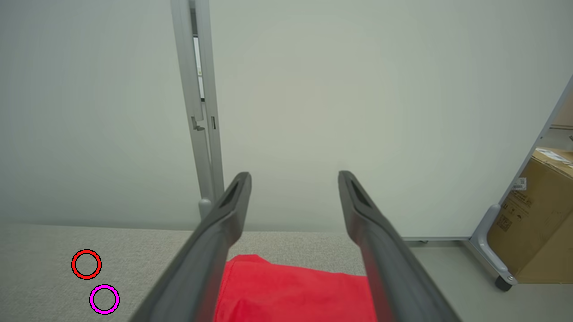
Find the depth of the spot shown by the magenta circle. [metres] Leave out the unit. 0.261
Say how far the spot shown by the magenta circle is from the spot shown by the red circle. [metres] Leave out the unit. 0.073
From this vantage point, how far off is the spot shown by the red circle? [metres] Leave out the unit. 0.299
